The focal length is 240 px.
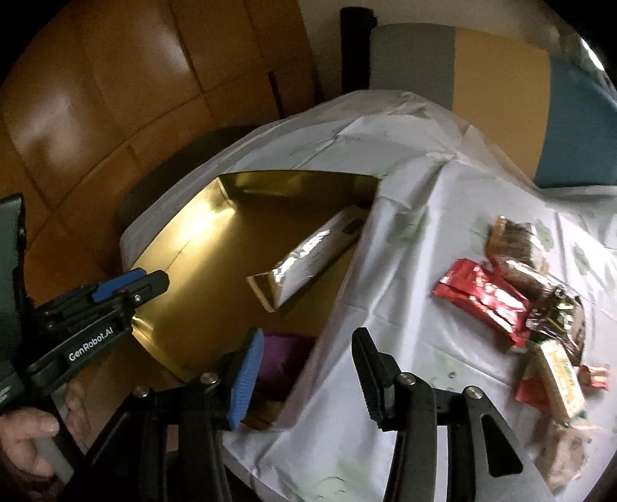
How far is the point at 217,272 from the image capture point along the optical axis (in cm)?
28.8

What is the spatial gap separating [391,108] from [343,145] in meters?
0.36

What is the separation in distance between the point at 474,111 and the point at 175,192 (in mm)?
990

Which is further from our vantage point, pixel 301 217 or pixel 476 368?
pixel 301 217

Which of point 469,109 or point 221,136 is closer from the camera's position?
point 469,109

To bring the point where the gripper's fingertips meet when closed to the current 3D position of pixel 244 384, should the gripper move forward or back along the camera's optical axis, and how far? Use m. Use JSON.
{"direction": "back", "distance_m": 0.051}

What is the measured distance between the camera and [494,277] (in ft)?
0.62

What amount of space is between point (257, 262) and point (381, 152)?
30.4cm

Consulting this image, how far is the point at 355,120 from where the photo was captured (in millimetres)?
476

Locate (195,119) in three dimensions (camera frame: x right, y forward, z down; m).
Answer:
(-0.470, 0.775, -0.638)

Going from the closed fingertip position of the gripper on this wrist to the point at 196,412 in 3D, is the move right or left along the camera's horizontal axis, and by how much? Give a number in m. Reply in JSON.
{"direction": "left", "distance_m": 0.035}

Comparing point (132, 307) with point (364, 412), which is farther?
point (364, 412)

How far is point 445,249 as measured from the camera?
0.771 ft

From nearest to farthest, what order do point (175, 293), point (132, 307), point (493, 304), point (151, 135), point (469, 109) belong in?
1. point (132, 307)
2. point (493, 304)
3. point (175, 293)
4. point (469, 109)
5. point (151, 135)

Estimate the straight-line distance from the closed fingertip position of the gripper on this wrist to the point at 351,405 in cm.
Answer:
8.8

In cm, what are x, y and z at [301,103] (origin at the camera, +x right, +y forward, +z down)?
(-3.0, 114.3, -97.6)

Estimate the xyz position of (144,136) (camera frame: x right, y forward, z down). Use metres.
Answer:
(-0.623, 0.645, -0.512)

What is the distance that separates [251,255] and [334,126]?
0.39 meters

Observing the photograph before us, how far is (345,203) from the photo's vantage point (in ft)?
0.97

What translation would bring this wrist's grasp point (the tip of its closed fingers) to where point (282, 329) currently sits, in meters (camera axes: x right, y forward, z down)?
(-0.024, 0.092, 0.021)

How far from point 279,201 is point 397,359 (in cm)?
27.1

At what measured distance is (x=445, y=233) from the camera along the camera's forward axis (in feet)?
0.81

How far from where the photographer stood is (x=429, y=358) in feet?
0.57

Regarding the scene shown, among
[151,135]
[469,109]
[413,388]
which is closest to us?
[413,388]

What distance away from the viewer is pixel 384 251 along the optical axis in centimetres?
25.4

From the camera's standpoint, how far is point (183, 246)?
33.7cm

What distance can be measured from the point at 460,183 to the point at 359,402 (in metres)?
0.34
